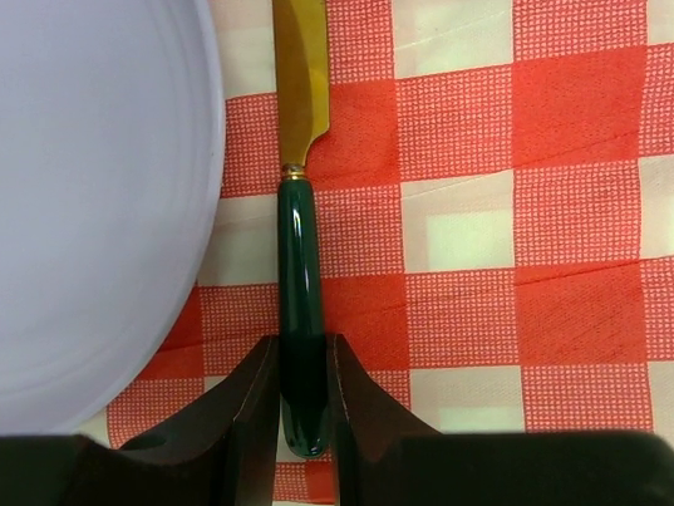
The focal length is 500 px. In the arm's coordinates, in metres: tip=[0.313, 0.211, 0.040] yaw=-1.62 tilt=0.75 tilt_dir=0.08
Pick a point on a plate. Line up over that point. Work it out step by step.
Plate: pixel (73, 121)
Spot straight below the gripper: (305, 346)
Gap right in the picture ~ -0.068 m
Gap up in the picture ~ 0.068 m
Picture right, in the arm's axes = (cos(yaw), sin(yaw)) = (cos(-1.62), sin(-1.62)) = (-0.049, -0.999)
Picture up, in the arm's axes = (-sin(yaw), cos(yaw)) = (0.999, -0.049)
Move = gap right * picture right + gap up * picture up = -0.068 * (-0.049, -0.999) + 0.068 * (0.999, -0.049) = (0.071, 0.065) m
Goal = tip + move = (0.313, 0.211) + (0.071, 0.065) = (0.384, 0.276) m
Length of the move = sqrt(0.071**2 + 0.065**2) = 0.096 m
Already lined up (within 0.02 m)? 0.096 >= 0.02, so no
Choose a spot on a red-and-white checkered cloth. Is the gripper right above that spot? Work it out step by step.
Red-and-white checkered cloth: pixel (516, 168)
Spot straight below the gripper: (305, 346)
Gap right in the picture ~ 0.060 m
Gap up in the picture ~ 0.051 m
Picture right, in the arm's axes = (cos(yaw), sin(yaw)) = (cos(-1.62), sin(-1.62)) = (-0.049, -0.999)
Picture up, in the arm's axes = (-sin(yaw), cos(yaw)) = (0.999, -0.049)
Move = gap right * picture right + gap up * picture up = 0.060 * (-0.049, -0.999) + 0.051 * (0.999, -0.049) = (0.048, -0.062) m
Goal = tip + move = (0.313, 0.211) + (0.048, -0.062) = (0.361, 0.149) m
Length of the move = sqrt(0.048**2 + (-0.062)**2) = 0.078 m
Lined up (within 0.02 m)? 0.078 >= 0.02, so no
